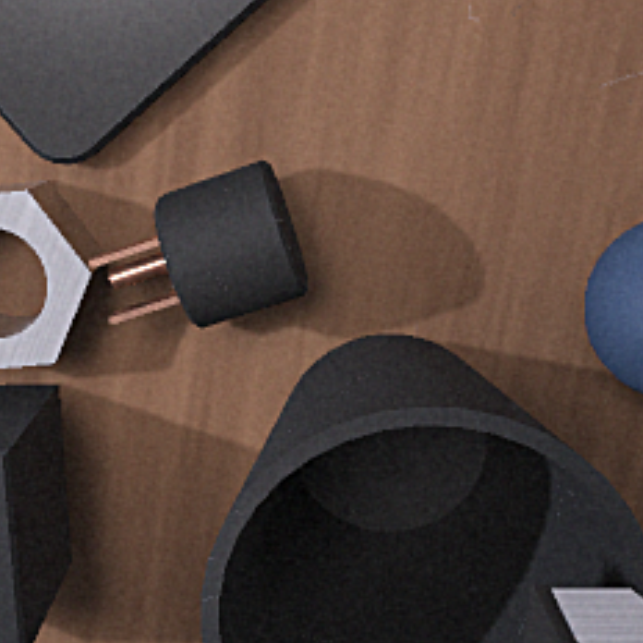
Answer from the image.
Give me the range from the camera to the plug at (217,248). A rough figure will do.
209 mm.
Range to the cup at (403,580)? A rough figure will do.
241 mm.
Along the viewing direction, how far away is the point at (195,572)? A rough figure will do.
266 mm.
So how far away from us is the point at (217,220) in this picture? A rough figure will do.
210 mm.
